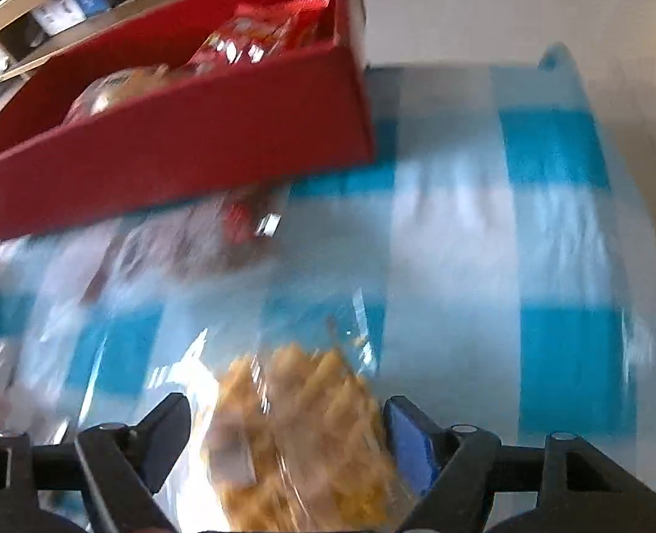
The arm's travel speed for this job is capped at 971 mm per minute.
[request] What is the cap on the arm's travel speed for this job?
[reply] The arm's travel speed is capped at 971 mm per minute.
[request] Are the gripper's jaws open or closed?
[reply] The gripper is open, with its two jaws spread wide apart.
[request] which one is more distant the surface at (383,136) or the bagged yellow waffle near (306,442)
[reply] The surface at (383,136).
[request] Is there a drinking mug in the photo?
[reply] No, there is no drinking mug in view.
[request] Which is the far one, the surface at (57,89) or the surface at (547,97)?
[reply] The surface at (57,89).
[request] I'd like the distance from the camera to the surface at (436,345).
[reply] 17.5 centimetres.
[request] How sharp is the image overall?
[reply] Soft and somewhat blurry
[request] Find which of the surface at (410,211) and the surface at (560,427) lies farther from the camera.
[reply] The surface at (410,211).
